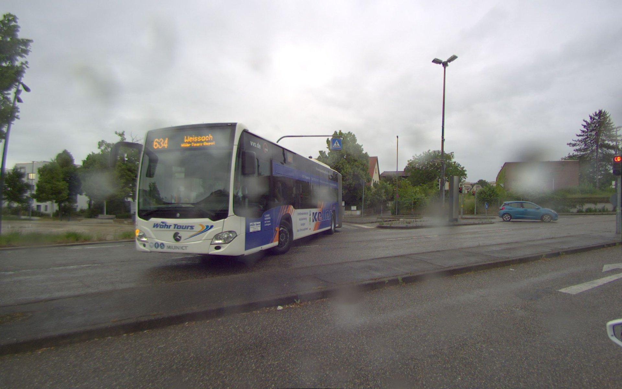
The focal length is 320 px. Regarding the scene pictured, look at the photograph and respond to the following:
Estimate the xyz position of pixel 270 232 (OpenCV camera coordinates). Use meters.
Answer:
(-1.00, 0.81, 7.49)

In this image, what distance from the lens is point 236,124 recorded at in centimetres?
653

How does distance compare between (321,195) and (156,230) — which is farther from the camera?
(321,195)

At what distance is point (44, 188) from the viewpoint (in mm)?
39763

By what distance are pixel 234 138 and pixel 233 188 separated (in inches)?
39.4

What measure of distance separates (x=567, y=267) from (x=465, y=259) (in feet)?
7.50

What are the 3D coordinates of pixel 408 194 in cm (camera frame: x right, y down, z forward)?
(1424, -32, 4802)

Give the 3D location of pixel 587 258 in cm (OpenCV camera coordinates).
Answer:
(690, 148, 801)

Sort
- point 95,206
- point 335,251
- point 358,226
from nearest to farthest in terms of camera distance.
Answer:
point 335,251 → point 358,226 → point 95,206

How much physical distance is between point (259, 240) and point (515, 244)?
7390 mm

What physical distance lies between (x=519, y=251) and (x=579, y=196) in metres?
40.8

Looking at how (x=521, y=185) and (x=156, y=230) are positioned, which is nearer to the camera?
(x=156, y=230)

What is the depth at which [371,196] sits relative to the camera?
48942mm

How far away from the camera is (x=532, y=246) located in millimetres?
8977

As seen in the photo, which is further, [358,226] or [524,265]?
[358,226]

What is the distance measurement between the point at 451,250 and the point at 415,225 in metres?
9.64

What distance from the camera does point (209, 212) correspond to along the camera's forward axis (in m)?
6.64

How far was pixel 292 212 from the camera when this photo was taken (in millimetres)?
9003

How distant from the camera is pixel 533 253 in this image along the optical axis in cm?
802

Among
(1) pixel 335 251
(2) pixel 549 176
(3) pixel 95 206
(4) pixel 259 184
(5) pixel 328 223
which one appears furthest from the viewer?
(2) pixel 549 176

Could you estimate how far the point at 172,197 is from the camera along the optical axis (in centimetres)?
686

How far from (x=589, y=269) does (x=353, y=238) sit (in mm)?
6504

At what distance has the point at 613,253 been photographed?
8610 mm
